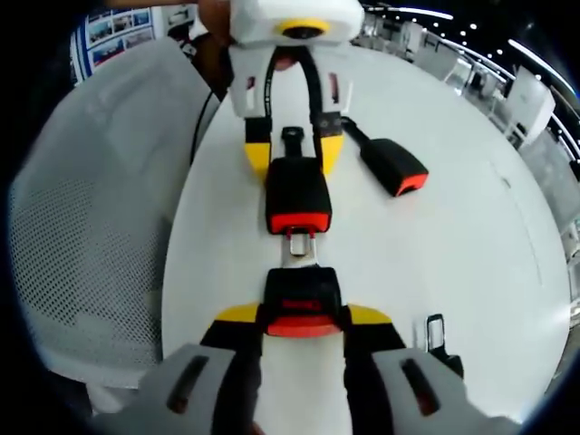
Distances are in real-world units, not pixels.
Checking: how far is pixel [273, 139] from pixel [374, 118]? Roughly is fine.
0.18 meters
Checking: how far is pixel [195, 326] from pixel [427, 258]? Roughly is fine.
0.21 meters
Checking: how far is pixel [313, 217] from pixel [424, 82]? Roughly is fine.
0.96 meters
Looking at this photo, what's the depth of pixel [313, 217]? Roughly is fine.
0.14 meters
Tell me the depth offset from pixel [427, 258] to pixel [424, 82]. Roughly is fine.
0.41 meters
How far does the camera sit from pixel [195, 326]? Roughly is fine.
0.12 meters
